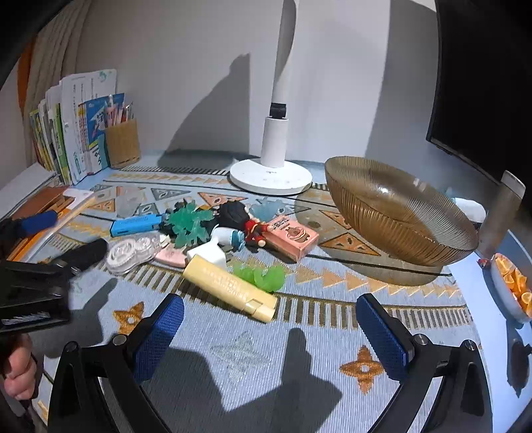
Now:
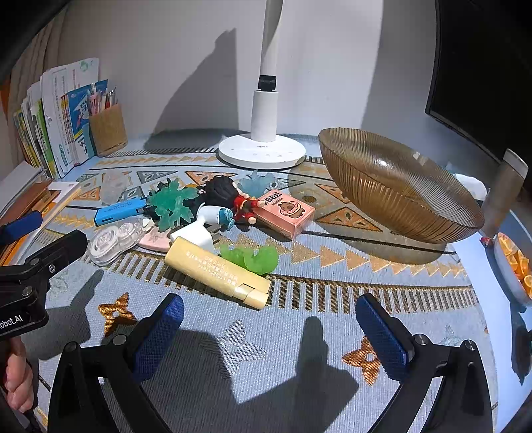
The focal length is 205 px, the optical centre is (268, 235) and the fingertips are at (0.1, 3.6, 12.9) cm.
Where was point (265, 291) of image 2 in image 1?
[272, 307]
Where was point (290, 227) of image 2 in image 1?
[295, 250]
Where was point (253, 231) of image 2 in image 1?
[261, 253]
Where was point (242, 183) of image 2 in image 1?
[253, 208]
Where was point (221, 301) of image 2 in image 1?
[231, 314]
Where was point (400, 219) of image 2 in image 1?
[397, 243]
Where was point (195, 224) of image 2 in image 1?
[210, 244]
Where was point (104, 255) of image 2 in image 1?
[121, 265]
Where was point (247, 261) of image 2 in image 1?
[257, 280]
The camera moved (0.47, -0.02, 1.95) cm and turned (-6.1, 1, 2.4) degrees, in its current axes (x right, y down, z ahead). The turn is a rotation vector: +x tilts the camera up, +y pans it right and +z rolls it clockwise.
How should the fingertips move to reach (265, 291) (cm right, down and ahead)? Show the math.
Same point in image 1: (272, 307)
Lens distortion: small
Corrected for the turn = (272, 307) rotated by (6.1, -1, -2.4) degrees = (271, 283)
Parallax in y = 283 - 291 = -8 px, too small to triangulate
Depth by eye ≈ 14.3 cm
Right of the camera = (x - centre x) × depth / focal length = (265 - 268) × 14.3 / 205 = -0.2 cm
Down from the camera = (y - centre y) × depth / focal length = (291 - 235) × 14.3 / 205 = 3.9 cm
From the fingertips = (right, down, depth) - fingertips = (-0.2, 3.9, 14.3) - (0.1, 3.6, 12.9) = (-0.3, 0.3, 1.4) cm
Between the fingers? maybe
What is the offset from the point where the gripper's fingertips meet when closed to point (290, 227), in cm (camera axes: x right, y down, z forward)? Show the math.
Same point in image 1: (295, 250)
Lens distortion: small
Corrected for the turn = (295, 250) rotated by (6.1, -1, -2.4) degrees = (291, 227)
Parallax in x = 291 - 290 = 1 px, too small to triangulate
Depth by eye ≈ 19.0 cm
Right of the camera = (x - centre x) × depth / focal length = (290 - 268) × 19.0 / 205 = 2.0 cm
Down from the camera = (y - centre y) × depth / focal length = (227 - 235) × 19.0 / 205 = -0.7 cm
From the fingertips = (right, down, depth) - fingertips = (2.0, -0.7, 19.0) - (0.1, 3.6, 12.9) = (1.9, -4.3, 6.1) cm
Between the fingers? no
